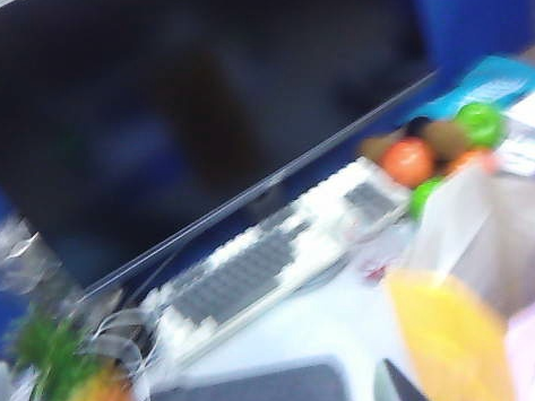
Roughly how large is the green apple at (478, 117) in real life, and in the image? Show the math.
Real size ≈ 7.4 cm
Edges: (469, 103), (496, 144)
Size in pixels = √((496 − 469)² + (144 − 103)²) = 49 px
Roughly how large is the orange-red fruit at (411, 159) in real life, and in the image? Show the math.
Real size ≈ 7.1 cm
Edges: (393, 178), (427, 144)
Size in pixels = √((427 − 393)² + (178 − 144)²) = 48 px
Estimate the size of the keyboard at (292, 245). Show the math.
Real size ≈ 43.5 cm
Edges: (157, 335), (390, 181)
Size in pixels = √((390 − 157)² + (335 − 181)²) = 279 px
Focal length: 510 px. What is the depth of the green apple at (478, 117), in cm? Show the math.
Depth = focal length × real size ÷ size in pixels = 510 × 7.4 ÷ 49 = 77.0 cm
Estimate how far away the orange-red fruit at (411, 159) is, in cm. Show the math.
Depth = focal length × real size ÷ size in pixels = 510 × 7.1 ÷ 48 = 75.4 cm
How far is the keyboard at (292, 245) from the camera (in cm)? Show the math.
Depth = focal length × real size ÷ size in pixels = 510 × 43.5 ÷ 279 = 79.5 cm
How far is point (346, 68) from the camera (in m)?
0.717
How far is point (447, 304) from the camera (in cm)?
36.8
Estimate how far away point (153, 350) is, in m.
0.774
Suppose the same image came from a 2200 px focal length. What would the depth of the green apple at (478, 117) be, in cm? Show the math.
Depth = focal length × real size ÷ size in pixels = 2200 × 7.4 ÷ 49 = 332.2 cm
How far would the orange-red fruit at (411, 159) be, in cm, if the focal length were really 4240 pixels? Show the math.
Depth = focal length × real size ÷ size in pixels = 4240 × 7.1 ÷ 48 = 627.2 cm
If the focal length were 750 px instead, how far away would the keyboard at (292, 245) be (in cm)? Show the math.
Depth = focal length × real size ÷ size in pixels = 750 × 43.5 ÷ 279 = 116.9 cm
